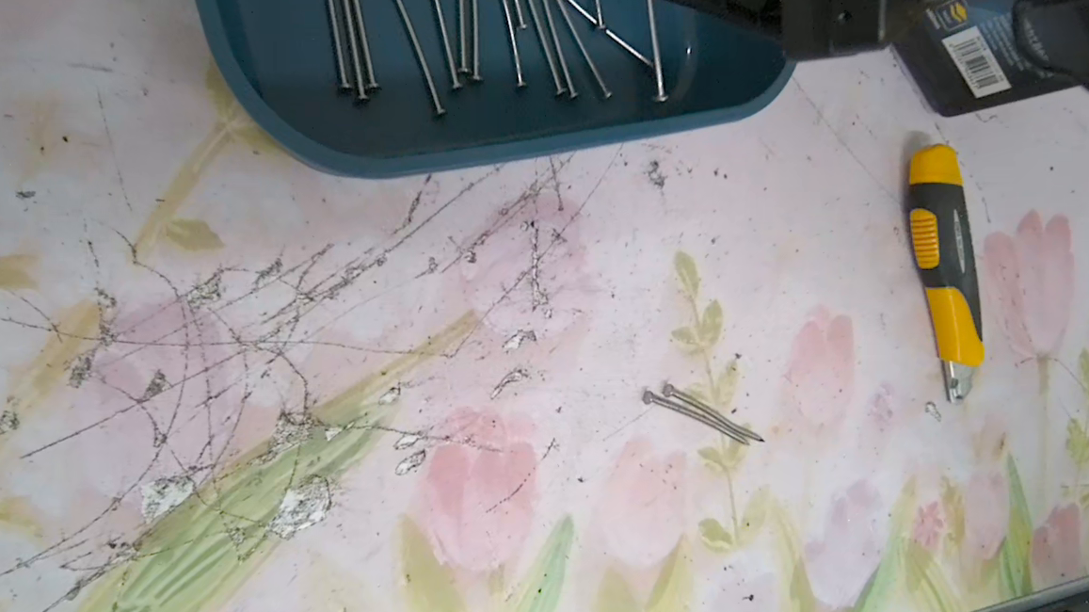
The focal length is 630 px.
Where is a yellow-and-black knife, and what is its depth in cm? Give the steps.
Position in the image: (936, 183)
Opposite edges: (926, 148), (965, 395)
Apparent size = sqrt((965 - 926)^2 + (395 - 148)^2) = 250 px
True size: about 15.5 cm
Distance = focal length * true size / apparent size = 630 * 15.5 / 250 = 39.1 cm
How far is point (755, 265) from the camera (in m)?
0.357
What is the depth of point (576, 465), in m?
0.319
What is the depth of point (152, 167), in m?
0.244
